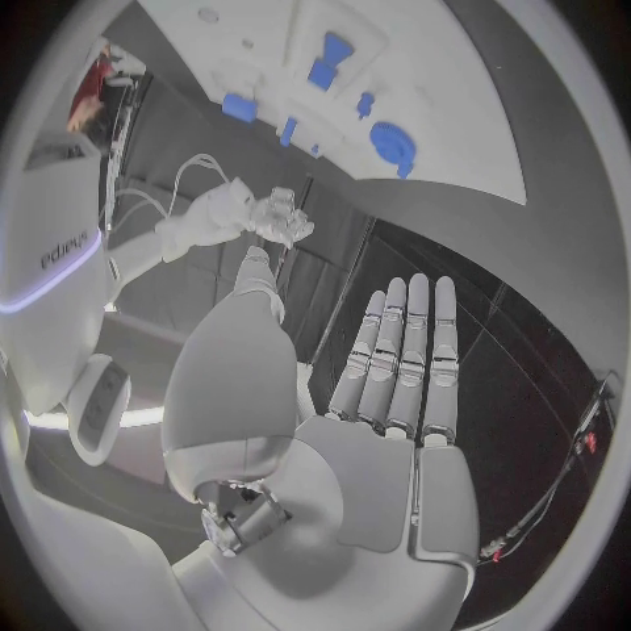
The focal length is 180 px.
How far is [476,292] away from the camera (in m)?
0.605

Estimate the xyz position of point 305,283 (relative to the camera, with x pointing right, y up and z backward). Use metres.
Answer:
(-0.097, 0.205, -1.351)

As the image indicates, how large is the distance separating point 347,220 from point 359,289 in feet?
1.484

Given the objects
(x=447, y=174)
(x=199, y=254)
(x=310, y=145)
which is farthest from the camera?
(x=199, y=254)

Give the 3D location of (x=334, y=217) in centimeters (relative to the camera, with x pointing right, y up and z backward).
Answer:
(12.0, 59.0, -124.7)

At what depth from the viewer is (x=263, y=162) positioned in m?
0.926

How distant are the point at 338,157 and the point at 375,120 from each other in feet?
0.702

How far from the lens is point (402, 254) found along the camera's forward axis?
3.062 ft

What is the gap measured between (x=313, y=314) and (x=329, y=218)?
609 millimetres

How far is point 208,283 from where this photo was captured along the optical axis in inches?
44.17

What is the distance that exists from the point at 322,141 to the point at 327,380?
1181 mm

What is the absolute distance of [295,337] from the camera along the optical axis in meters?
1.431

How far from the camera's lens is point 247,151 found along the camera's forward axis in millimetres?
869

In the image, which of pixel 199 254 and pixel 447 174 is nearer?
pixel 447 174

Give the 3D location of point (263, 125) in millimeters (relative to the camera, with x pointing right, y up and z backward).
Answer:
(-143, 401, -355)

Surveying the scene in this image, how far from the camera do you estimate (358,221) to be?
1.289 metres

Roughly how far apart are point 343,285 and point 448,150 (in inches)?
52.11

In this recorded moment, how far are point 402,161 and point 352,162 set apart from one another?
0.600 ft

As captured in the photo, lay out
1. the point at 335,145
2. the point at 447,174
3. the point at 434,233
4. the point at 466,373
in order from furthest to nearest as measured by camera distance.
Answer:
1. the point at 466,373
2. the point at 434,233
3. the point at 335,145
4. the point at 447,174

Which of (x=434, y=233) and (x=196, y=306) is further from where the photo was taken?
(x=196, y=306)

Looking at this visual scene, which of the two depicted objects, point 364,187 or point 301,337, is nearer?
point 364,187

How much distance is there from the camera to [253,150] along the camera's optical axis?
875mm

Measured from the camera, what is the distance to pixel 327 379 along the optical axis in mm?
1272
